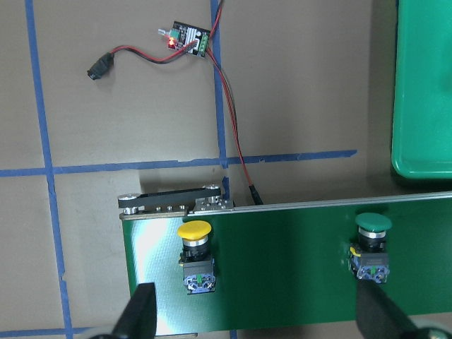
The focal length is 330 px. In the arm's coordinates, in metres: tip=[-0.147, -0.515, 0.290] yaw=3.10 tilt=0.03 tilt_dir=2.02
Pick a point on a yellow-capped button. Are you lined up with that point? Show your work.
Yellow-capped button: pixel (195, 229)
Going straight down, the gripper lands at: (233, 182)
Offset right in the image ≈ -0.047 m
Offset up in the image ≈ -0.039 m
Image right, in the arm's axes = (cos(yaw), sin(yaw)) = (cos(3.10), sin(3.10)) = (-0.999, 0.042)
Image up, in the arm's axes = (-sin(yaw), cos(yaw)) = (-0.042, -0.999)
Move = offset right * image right + offset up * image up = -0.047 * (-0.999, 0.042) + (-0.039) * (-0.042, -0.999) = (0.049, 0.037) m
Target = tip + move = (-0.147, -0.515) + (0.049, 0.037) = (-0.098, -0.478) m
Distance to move = sqrt(0.049^2 + 0.037^2) = 0.061 m
Lined up (within 0.02 m)? 0.061 >= 0.02, so no
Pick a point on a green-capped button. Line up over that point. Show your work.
Green-capped button: pixel (376, 222)
Going straight down, the gripper lands at: (233, 182)
Offset right in the image ≈ 0.159 m
Offset up in the image ≈ -0.031 m
Image right, in the arm's axes = (cos(yaw), sin(yaw)) = (cos(3.10), sin(3.10)) = (-0.999, 0.042)
Image up, in the arm's axes = (-sin(yaw), cos(yaw)) = (-0.042, -0.999)
Move = offset right * image right + offset up * image up = 0.159 * (-0.999, 0.042) + (-0.031) * (-0.042, -0.999) = (-0.158, 0.038) m
Target = tip + move = (-0.147, -0.515) + (-0.158, 0.038) = (-0.305, -0.477) m
Distance to move = sqrt((-0.158)^2 + 0.038^2) = 0.163 m
Lined up to begin with (within 0.02 m)? 0.163 >= 0.02, so no
